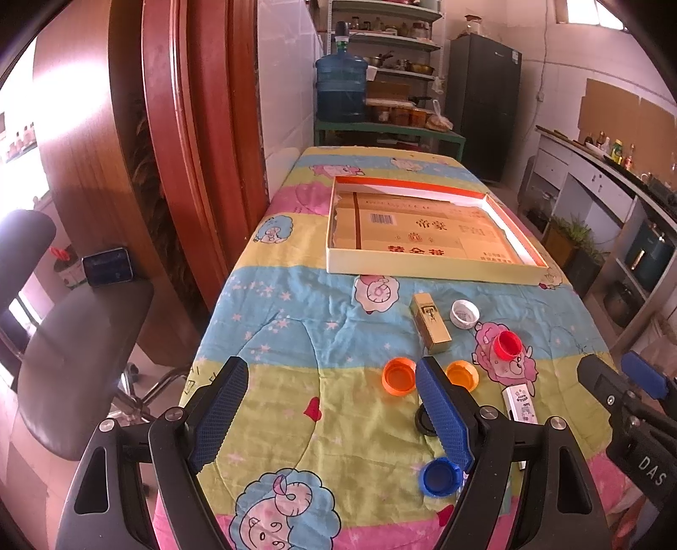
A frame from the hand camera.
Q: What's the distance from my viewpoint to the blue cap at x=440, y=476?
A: 135 mm
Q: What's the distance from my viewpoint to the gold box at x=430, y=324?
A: 223 mm
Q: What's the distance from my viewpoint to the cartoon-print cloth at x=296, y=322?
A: 243 mm
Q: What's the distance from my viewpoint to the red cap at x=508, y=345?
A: 217 mm
